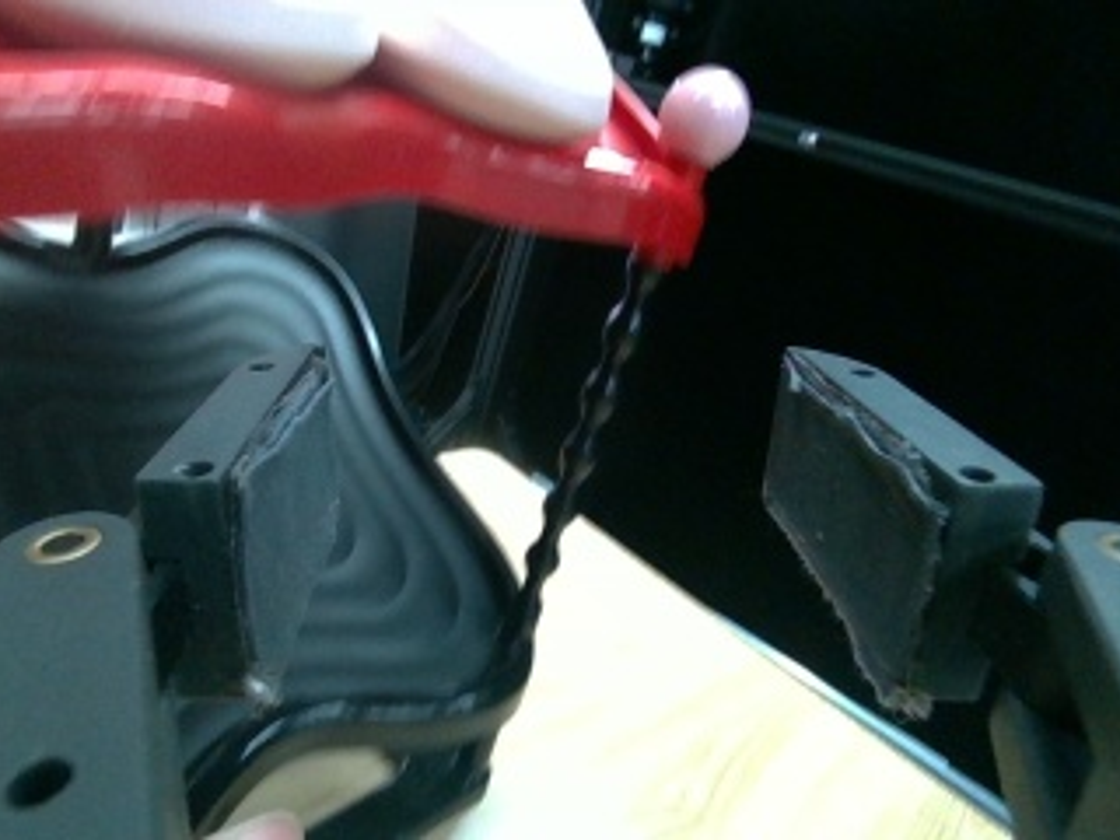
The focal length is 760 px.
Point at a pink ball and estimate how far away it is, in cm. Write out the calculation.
Pixel: (708, 117)
Edges: (665, 95), (743, 134)
Span in pixels = √((743 - 665)² + (134 - 95)²) = 87 px
True span ≈ 3.1 cm
Depth = focal length × true span / span in pixels = 760 × 3.1 / 87 = 27.1 cm
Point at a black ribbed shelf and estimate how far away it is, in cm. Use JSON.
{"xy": [117, 400], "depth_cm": 32.6}
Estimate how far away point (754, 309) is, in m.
1.274
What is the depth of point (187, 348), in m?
0.358
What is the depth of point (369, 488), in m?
0.370
